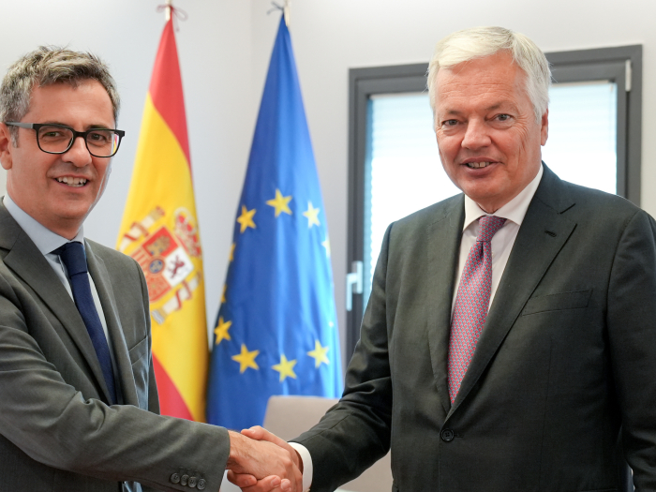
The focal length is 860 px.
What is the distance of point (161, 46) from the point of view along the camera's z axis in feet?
12.0

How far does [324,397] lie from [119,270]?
1811 millimetres

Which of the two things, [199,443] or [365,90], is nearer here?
[199,443]

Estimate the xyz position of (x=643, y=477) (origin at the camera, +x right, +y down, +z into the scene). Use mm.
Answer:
(553, 407, 1551)

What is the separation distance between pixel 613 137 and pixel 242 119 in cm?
183

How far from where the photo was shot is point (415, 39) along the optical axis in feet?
13.9

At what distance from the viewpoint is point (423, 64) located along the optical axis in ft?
13.7

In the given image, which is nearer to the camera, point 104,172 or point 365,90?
point 104,172

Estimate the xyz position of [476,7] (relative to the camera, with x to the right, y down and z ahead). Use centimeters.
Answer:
(69, -112, 410)

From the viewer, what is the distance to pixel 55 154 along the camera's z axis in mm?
1620

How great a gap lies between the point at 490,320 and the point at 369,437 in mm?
554

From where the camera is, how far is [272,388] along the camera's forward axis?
3.62 meters

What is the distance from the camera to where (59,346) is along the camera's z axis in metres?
1.53

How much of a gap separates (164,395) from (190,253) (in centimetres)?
59

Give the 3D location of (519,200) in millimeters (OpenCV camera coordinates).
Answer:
(384, -92, 1760)

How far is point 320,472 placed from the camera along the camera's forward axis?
200 cm

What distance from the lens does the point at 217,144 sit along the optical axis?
4.42 m

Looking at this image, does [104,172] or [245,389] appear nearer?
[104,172]

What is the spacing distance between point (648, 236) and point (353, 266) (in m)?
2.79

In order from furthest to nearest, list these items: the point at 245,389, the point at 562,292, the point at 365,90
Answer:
the point at 365,90
the point at 245,389
the point at 562,292

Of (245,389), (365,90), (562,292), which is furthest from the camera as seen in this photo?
(365,90)

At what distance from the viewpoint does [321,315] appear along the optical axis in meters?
3.71

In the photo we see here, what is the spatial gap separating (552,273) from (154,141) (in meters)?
2.27
